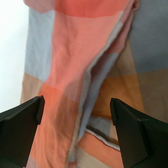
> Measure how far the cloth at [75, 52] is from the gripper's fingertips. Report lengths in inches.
2.8
